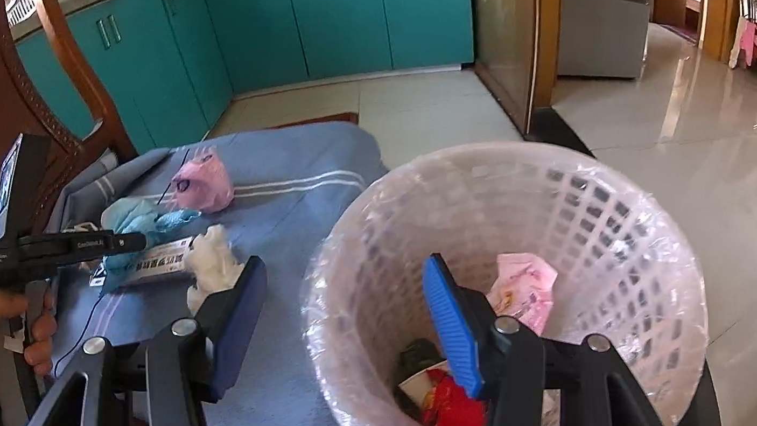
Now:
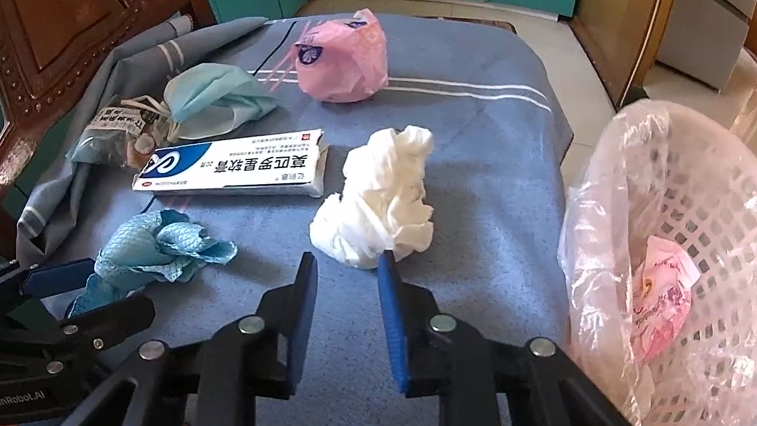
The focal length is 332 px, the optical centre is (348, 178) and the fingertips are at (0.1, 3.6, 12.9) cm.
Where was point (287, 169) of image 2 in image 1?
[172, 264]
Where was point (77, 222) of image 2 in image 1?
[58, 311]
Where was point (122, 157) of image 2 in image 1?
[80, 266]
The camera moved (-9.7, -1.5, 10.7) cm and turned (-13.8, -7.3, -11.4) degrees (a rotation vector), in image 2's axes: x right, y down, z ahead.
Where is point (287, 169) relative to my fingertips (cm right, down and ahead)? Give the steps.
Same point in image 1: (172, 264)
Lens distortion: too large to triangulate
Estimated depth ≈ 18.3 cm
Right of the camera = (x - centre x) · depth / focal length = (287 - 348) · 18.3 / 332 = -3.4 cm
Down from the camera = (y - centre y) · depth / focal length = (169 - 178) · 18.3 / 332 = -0.5 cm
Offset = (right, down, depth) - fingertips = (-3.4, -0.5, 18.3) - (0.1, 3.6, 12.9) = (-3.5, -4.1, 5.4) cm
Between the fingers? no
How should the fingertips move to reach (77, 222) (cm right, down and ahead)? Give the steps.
Same point in image 1: (58, 311)
Lens distortion: too large to triangulate
Estimated depth ≈ 20.6 cm
Right of the camera ≈ -22.5 cm
Down from the camera ≈ 3.7 cm
Offset = (right, down, depth) - fingertips = (-22.5, 3.7, 20.6) - (0.1, 3.6, 12.9) = (-22.6, 0.1, 7.7) cm
Between the fingers? no
